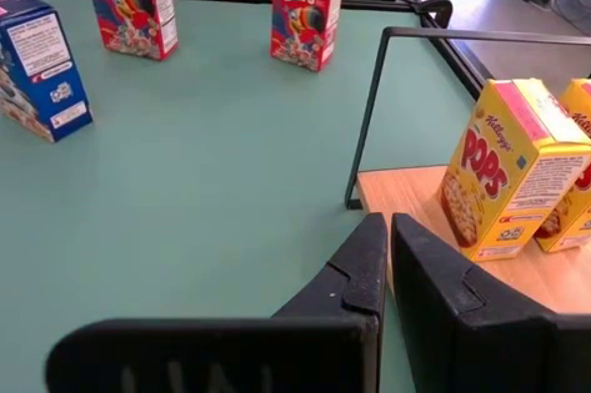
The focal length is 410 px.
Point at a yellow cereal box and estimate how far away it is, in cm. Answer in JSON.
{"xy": [525, 151], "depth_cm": 23.8}
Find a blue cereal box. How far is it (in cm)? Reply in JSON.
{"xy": [11, 30], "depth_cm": 30.0}
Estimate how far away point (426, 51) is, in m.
0.620
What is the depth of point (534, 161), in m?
0.232
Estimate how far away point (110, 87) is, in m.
0.441
